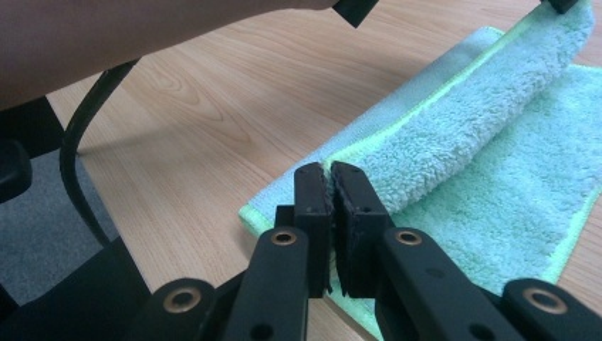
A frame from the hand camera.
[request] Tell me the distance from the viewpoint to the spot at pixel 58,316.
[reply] 0.24 meters
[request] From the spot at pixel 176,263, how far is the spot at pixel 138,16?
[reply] 0.13 meters
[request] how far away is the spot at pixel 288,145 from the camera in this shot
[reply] 0.21 meters
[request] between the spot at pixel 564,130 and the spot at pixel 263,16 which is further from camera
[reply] the spot at pixel 263,16
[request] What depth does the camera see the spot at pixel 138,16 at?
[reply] 0.16 meters
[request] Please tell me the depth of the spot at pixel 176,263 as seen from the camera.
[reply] 0.16 meters
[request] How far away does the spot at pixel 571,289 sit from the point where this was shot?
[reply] 0.12 meters
